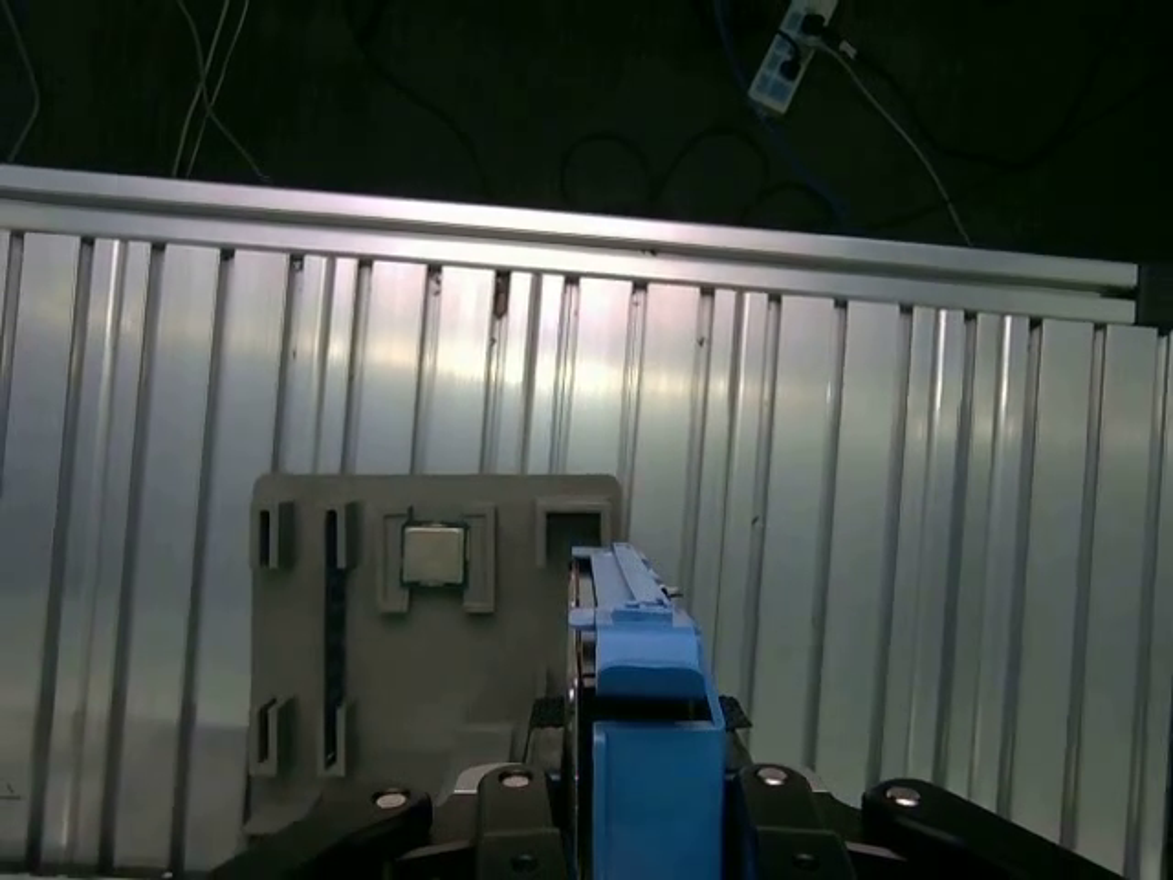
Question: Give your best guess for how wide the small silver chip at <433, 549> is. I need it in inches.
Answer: Approx. 1.3 in.

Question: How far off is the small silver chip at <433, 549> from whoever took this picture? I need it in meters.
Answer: Approx. 0.396 m.

